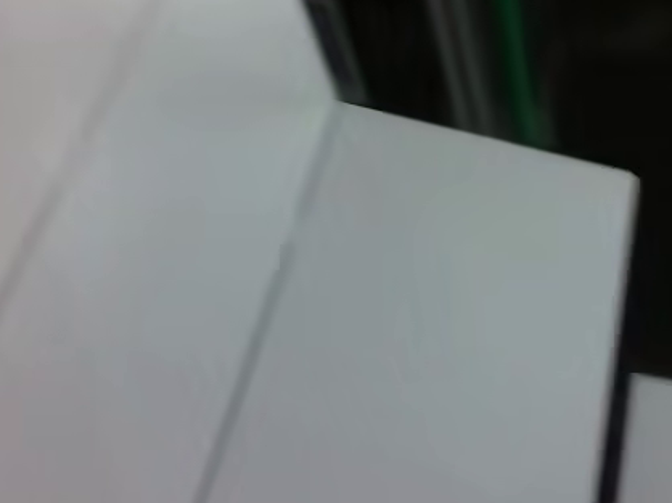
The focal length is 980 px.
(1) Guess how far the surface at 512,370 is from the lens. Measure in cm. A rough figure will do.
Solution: roughly 115 cm
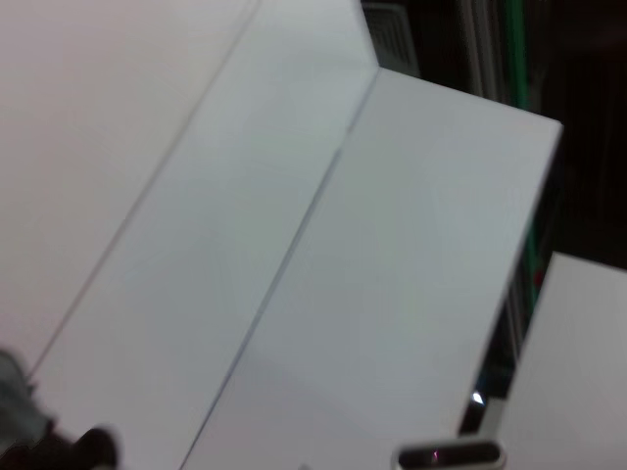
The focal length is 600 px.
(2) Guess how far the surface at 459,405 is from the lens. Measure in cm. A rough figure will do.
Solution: roughly 107 cm
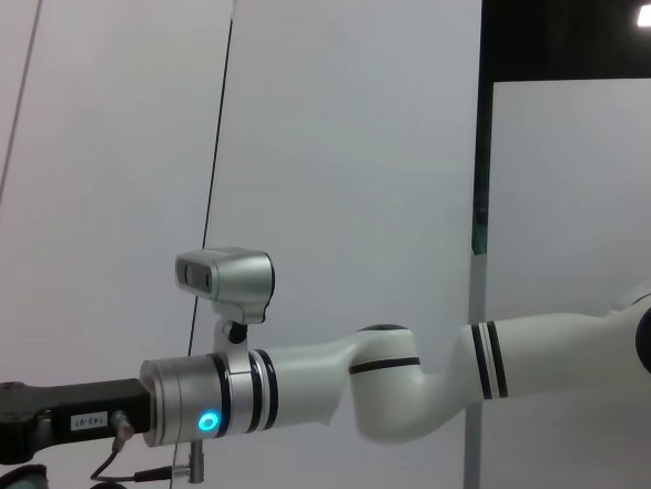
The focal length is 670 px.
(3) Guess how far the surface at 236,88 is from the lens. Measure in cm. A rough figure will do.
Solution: roughly 110 cm
